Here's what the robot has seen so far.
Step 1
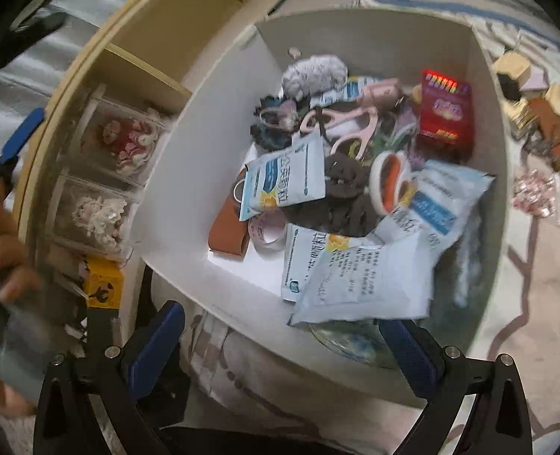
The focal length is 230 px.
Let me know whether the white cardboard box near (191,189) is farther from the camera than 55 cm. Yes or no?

no

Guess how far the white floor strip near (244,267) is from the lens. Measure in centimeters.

~25.2 cm

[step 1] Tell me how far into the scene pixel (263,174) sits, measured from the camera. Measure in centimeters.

~21.6 cm

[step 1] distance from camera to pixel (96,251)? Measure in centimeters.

~37.9 cm

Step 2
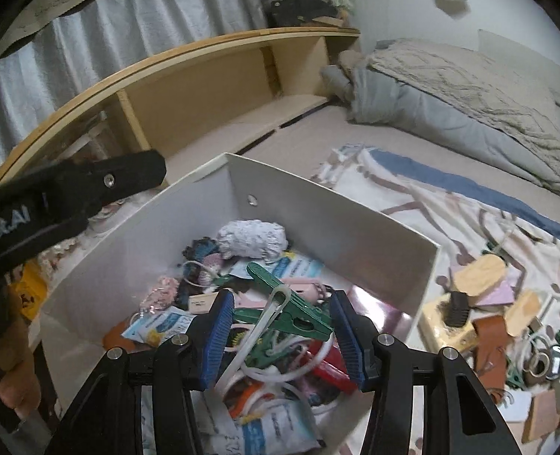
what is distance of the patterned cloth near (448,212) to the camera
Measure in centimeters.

~29.1 cm

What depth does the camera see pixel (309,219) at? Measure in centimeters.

~24.7 cm

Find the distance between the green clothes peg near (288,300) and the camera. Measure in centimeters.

~11.0 cm

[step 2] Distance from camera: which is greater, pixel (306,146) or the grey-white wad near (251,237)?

pixel (306,146)

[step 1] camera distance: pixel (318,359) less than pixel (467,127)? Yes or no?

yes

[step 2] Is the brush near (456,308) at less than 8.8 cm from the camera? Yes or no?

no

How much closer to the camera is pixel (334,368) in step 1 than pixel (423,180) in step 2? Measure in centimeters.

24.9 cm

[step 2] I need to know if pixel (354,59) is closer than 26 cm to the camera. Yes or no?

no

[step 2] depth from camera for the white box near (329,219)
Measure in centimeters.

~22.6 cm

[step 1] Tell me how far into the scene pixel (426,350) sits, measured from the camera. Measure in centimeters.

~6.2 cm

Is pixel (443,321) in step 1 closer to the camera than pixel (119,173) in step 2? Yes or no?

no

